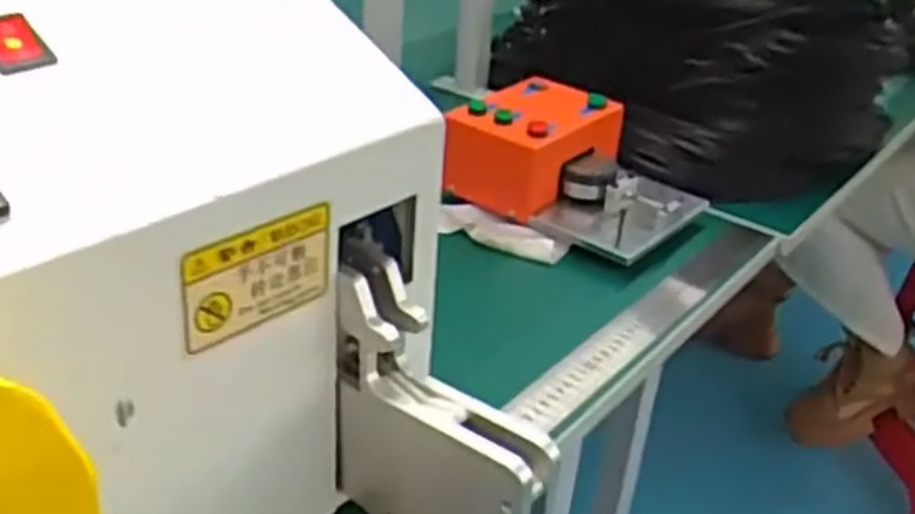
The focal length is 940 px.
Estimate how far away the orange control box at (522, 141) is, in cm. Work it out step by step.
Endpoints: (444, 150), (617, 150)
Real size ≈ 16.7 cm
Size in the image = 617 − 444 = 173 px
Depth = focal length × real size ÷ size in the image = 940 × 16.7 ÷ 173 = 90.7 cm
